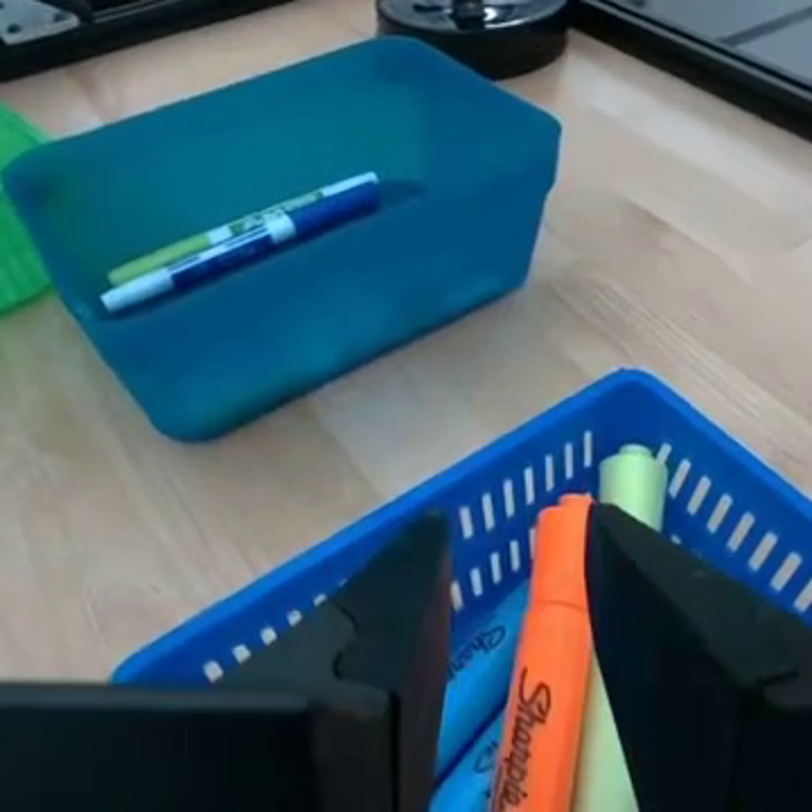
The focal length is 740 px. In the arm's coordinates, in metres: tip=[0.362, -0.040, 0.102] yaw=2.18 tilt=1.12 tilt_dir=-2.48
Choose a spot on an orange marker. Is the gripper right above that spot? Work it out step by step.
Orange marker: at (555, 655)
Where the gripper would land: (517, 723)
Error right in the picture ≈ 0.011 m
Error up in the picture ≈ 0.013 m
Picture right, in the arm's axes = (cos(yaw), sin(yaw)) = (cos(2.18), sin(2.18)) = (-0.572, 0.820)
Picture up, in the arm's axes = (-sin(yaw), cos(yaw)) = (-0.820, -0.572)
Move = error right × picture right + error up × picture up = 0.011 × (-0.572, 0.820) + 0.013 × (-0.820, -0.572) = (-0.017, 0.002) m
New position = tip + move = (0.362, -0.040) + (-0.017, 0.002) = (0.345, -0.038) m
Length of the move = √((-0.017)² + 0.002²) = 0.017 m
Lined up (within 0.02 m)? 0.017 < 0.02, so yes
